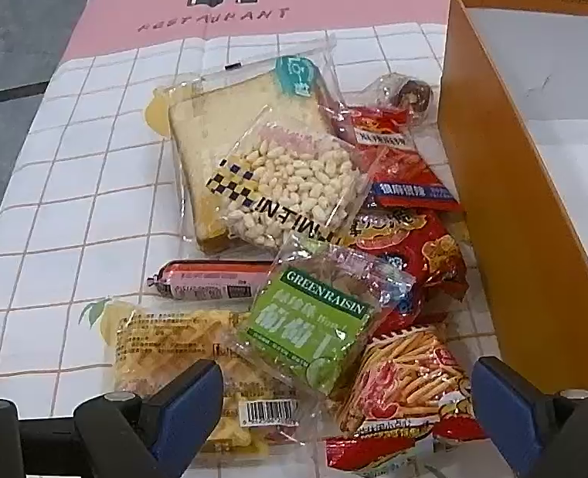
Tell me the distance between the red sausage at <212, 281> and pixel <562, 325>.
Answer:
Just about 7.5 inches.
Which lies at a shorter distance from the camera: the red sausage at <212, 281> or the barcode at <267, 413>?
Answer:
The barcode, I think.
whats closer to the camera the green raisin packet at <313, 327> or the worktop at <50, 196>
Answer:
That's the green raisin packet.
How far is the worktop at <50, 196> from the green raisin packet at <313, 327>?
Answer:
Close to 10.1 inches.
What is the distance between the camera and pixel <518, 229>?
Answer:
It's about 10.5 inches away.
Using depth, how far is pixel <573, 254> from the barcode at <267, 413>?
Answer:
They're about 6.1 inches apart.
